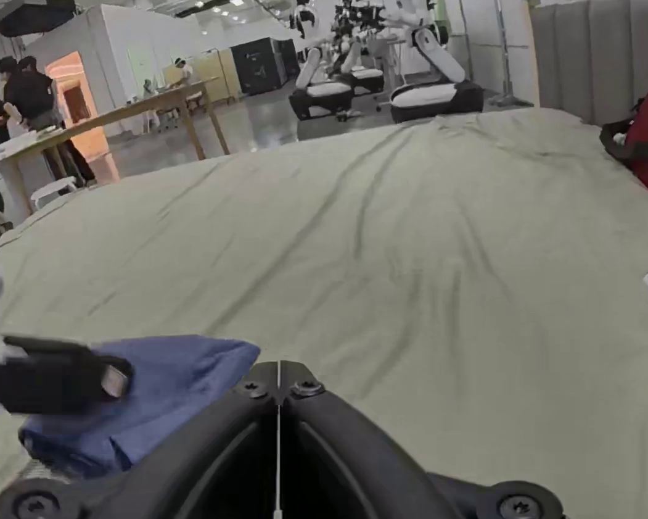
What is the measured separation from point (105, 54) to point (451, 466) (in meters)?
7.794

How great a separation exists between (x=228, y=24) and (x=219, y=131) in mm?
5935

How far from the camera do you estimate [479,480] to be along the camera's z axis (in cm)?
20.5

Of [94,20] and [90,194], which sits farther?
[94,20]

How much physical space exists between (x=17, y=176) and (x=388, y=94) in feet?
13.869

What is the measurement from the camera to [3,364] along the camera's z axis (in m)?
0.161

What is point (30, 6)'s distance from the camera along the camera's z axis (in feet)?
11.415

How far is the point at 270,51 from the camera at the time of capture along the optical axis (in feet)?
21.860

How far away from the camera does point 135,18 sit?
18.269 feet

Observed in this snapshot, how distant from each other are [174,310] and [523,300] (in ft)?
1.369

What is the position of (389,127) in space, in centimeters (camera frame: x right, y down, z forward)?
(21.5, -41.0, 104.5)

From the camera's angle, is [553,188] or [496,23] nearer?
[553,188]

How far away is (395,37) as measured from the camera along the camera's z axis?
3177 mm

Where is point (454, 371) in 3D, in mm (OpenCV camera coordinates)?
(115, 100, 290)

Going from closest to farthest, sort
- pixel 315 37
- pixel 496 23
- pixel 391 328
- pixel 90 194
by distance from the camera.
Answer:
1. pixel 391 328
2. pixel 90 194
3. pixel 496 23
4. pixel 315 37

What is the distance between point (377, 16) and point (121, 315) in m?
2.352

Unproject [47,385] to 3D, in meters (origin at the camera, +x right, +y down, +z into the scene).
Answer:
(-0.186, 0.095, 0.183)

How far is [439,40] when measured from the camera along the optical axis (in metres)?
2.144

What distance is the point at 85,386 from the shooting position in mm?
205

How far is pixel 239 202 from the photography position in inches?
28.46

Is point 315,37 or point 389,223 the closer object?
point 389,223

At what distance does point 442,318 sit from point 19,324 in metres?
0.637

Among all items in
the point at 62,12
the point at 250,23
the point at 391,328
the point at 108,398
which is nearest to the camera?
the point at 108,398
